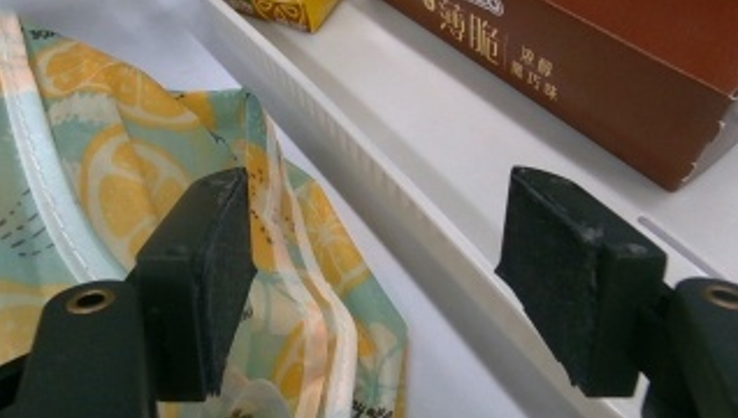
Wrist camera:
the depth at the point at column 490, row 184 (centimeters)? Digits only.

20.6

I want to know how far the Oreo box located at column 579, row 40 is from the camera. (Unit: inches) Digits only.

7.0

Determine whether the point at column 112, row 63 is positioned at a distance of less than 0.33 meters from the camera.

yes

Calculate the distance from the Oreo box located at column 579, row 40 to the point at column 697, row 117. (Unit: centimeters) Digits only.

4.6

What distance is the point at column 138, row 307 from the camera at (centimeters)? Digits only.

6.5

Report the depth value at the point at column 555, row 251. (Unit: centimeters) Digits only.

8.6

